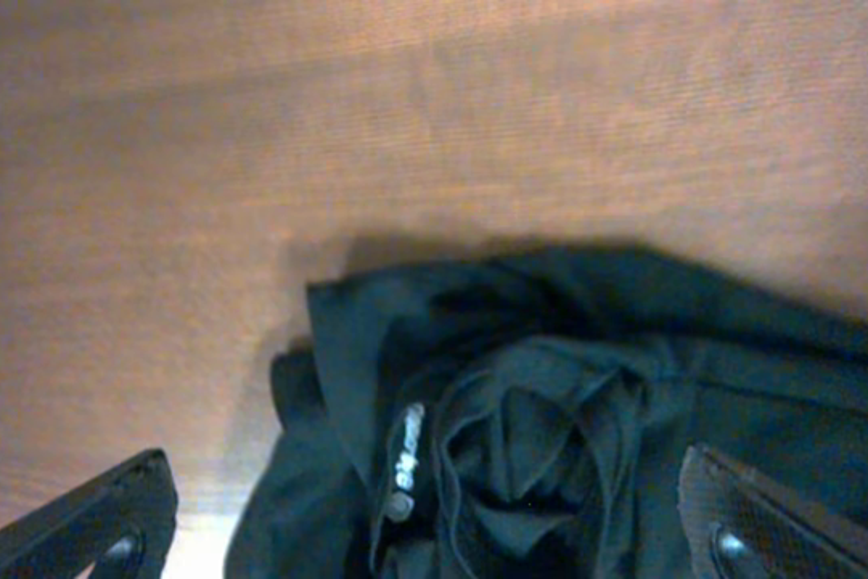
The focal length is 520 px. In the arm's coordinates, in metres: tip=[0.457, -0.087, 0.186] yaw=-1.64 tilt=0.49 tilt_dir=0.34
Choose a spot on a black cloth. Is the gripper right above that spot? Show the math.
Black cloth: at (577, 359)
Where the gripper would land: (496, 362)
Gap right in the image ≈ 0.037 m
Gap up in the image ≈ 0.002 m
Image right, in the arm's axes = (cos(yaw), sin(yaw)) = (cos(-1.64), sin(-1.64)) = (-0.069, -0.998)
Image up, in the arm's axes = (-sin(yaw), cos(yaw)) = (0.998, -0.069)
Move = gap right × image right + gap up × image up = 0.037 × (-0.069, -0.998) + 0.002 × (0.998, -0.069) = (-0.001, -0.037) m
Goal = tip + move = (0.457, -0.087) + (-0.001, -0.037) = (0.456, -0.124) m
Length of the move = √((-0.001)² + (-0.037)²) = 0.037 m
Lined up (within 0.02 m)? 0.037 ≥ 0.02, so no
